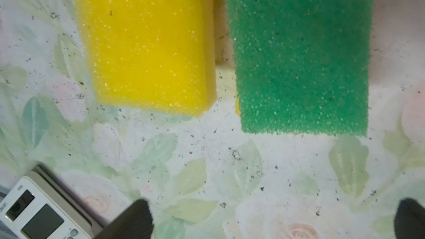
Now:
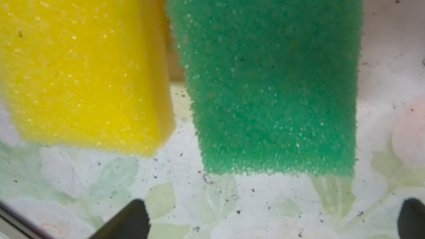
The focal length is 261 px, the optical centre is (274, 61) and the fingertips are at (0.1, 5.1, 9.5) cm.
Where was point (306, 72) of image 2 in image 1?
[329, 44]
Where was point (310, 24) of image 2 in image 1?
[332, 4]
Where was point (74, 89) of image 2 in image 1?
[145, 57]
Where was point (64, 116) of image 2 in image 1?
[133, 80]
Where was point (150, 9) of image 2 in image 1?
out of view
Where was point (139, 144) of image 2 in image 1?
[191, 105]
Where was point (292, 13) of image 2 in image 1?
out of view
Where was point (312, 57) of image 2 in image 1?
[333, 31]
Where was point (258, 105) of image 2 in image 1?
[289, 72]
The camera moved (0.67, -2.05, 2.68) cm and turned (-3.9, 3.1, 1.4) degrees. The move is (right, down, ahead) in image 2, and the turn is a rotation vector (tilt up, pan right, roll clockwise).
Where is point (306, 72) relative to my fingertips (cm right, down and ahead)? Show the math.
Same point in image 1: (329, 44)
Lens distortion: small
With the camera's turn undone = (329, 44) rotated by (3.9, -3.1, -1.4) degrees = (314, 25)
Shift in y = 25 − 72 = -47 px
Pixels from centre = 25 − 61 = -36 px
Depth = (focal length × move down − pixels from centre × move ahead) / shift = (261 × (-2.05) − (-36) × 2.68) / (-47) = (-535.05 − (-96.48)) / (-47) = -438.57 / (-47) = 9.3 cm
Right of the camera = (x − centre x) × depth / focal length = (306 − 274) × 9.3 / 261 = 1.1 cm
Down from the camera = (y − centre y) × depth / focal length = (72 − 61) × 9.3 / 261 = 0.4 cm
Offset = (right, down, depth) − fingertips = (1.1, 0.4, 9.3) − (0.1, 5.1, 9.5) = (1.0, -4.7, -0.2) cm
Between the fingers? no
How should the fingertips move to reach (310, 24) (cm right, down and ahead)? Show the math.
Same point in image 1: (332, 4)
Lens distortion: small
With the camera's turn undone = (332, 4) rotated by (3.9, -3.1, -1.4) degrees = (317, -15)
Shift in y = -15 − 24 = -39 px
Pixels from centre = -15 − 61 = -76 px
Depth = (focal length × move down − pixels from centre × move ahead) / shift = (261 × (-2.05) − (-76) × 2.68) / (-39) = (-535.05 − (-203.68)) / (-39) = -331.37 / (-39) = 8.5 cm
Right of the camera = (x − centre x) × depth / focal length = (310 − 274) × 8.5 / 261 = 1.2 cm
Down from the camera = (y − centre y) × depth / focal length = (24 − 61) × 8.5 / 261 = -1.2 cm
Offset = (right, down, depth) − fingertips = (1.2, -1.2, 8.5) − (0.1, 5.1, 9.5) = (1.1, -6.3, -1.0) cm
Between the fingers? no
